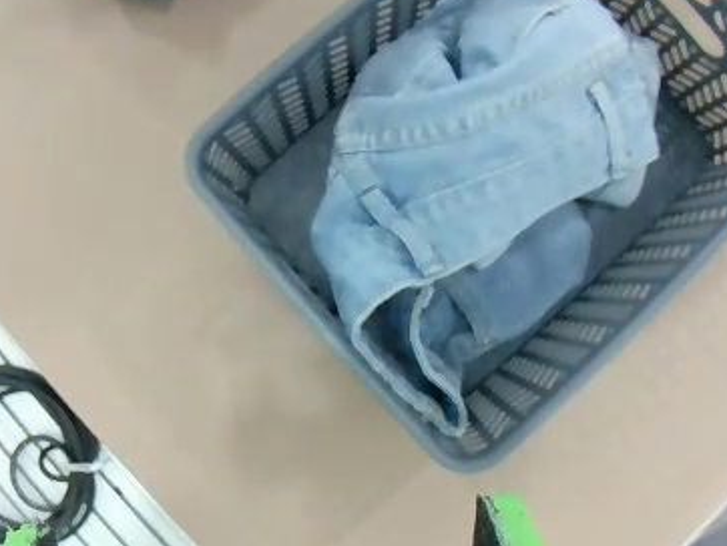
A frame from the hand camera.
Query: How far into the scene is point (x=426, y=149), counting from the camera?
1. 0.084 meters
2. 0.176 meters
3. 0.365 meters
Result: 3.
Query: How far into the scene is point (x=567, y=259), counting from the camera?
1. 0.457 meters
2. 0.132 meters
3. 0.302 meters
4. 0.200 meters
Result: 1.
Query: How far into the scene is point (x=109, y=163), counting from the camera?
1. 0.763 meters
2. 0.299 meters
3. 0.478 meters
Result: 3.
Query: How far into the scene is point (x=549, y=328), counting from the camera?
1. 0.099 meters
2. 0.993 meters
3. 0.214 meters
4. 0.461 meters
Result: 4.
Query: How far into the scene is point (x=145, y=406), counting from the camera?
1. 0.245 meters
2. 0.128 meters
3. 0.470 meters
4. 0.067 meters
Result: 3.
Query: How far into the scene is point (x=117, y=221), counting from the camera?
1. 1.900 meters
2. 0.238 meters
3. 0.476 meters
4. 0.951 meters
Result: 3.
